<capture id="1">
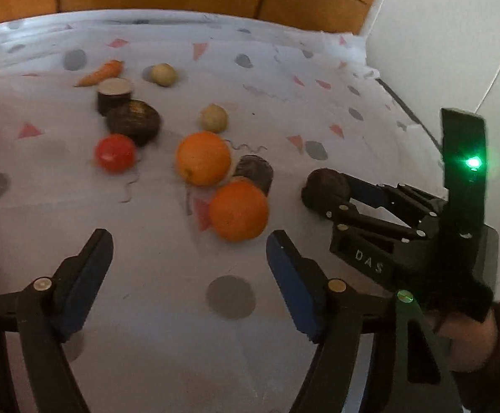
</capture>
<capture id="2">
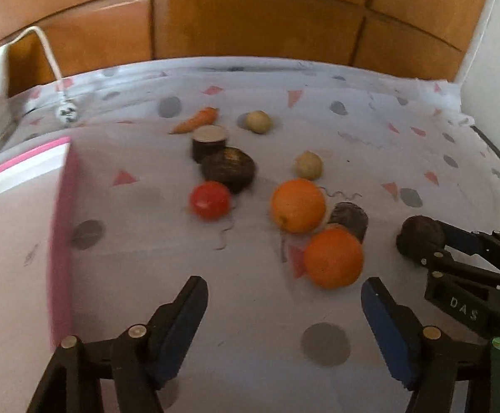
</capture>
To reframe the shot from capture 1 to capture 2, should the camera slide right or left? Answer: Left.
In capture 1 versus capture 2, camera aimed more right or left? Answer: Right.
